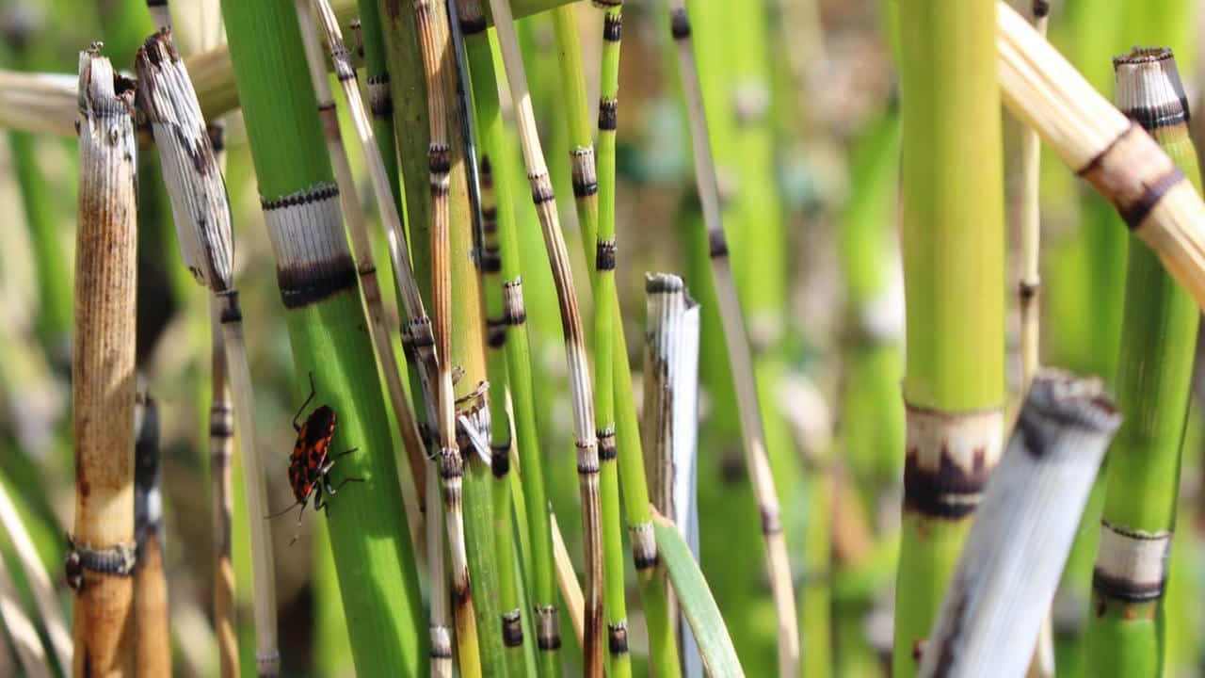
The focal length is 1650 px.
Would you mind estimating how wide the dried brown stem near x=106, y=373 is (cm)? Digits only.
0.6
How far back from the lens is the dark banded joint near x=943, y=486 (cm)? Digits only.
15.1
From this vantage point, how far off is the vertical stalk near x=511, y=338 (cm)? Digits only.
16.9
